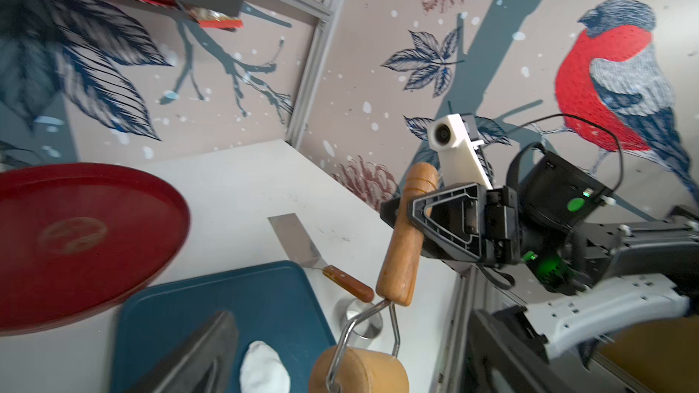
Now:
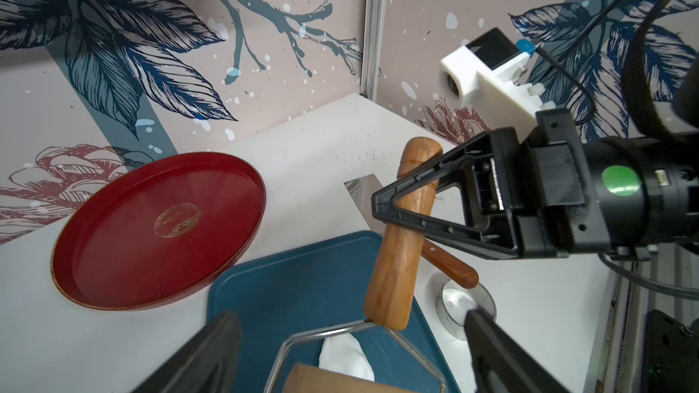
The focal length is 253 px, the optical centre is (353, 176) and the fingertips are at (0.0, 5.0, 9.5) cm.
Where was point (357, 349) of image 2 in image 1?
[276, 358]
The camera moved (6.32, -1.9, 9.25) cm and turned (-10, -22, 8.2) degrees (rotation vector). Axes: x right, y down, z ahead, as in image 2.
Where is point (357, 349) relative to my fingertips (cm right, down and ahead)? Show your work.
Match in image 1: (276, 358)
Lens distortion: small
With the camera's turn undone = (276, 358) rotated by (10, 22, -8.2) degrees = (398, 296)
Shift in y = 296 - 349 = -53 px
Pixels from centre = 296 - 176 = 120 px
Depth = (focal length * move down - pixels from centre * move ahead) / shift = (253 * (-1.9) - 120 * 9.25) / (-53) = (-480.7 - 1110) / (-53) = -1590.7 / (-53) = 30.0 cm
Right of the camera ~ 0.5 cm
Down from the camera ~ 19.3 cm
Offset = (right, down, depth) - fingertips = (0.5, 19.3, 30.0) - (0.0, 5.0, 9.5) = (0.5, 14.3, 20.5) cm
Would the fingertips close on that exact spot? no
